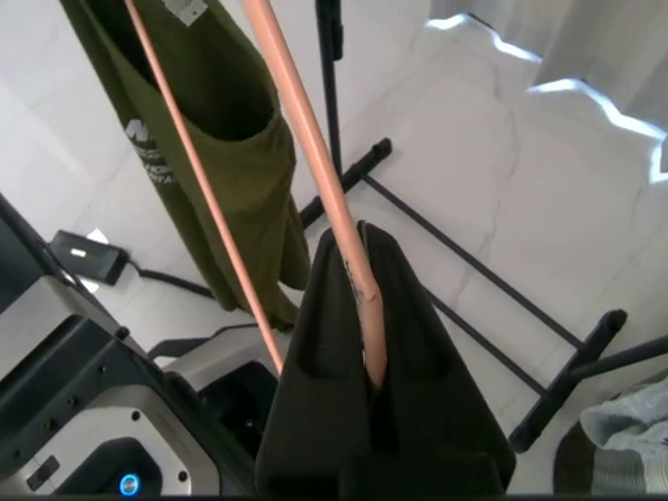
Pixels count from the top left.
depth to point (155, 323):
1.13 metres
point (22, 146) distance from point (50, 102):
0.19 metres
camera-to-point (50, 102) distance:
1.46 metres
point (22, 146) depth (from camera):
1.38 metres
lens-to-point (437, 60) distance:
1.45 metres
depth reading for point (416, 210):
1.24 metres
point (518, 255) z-depth:
1.17 metres
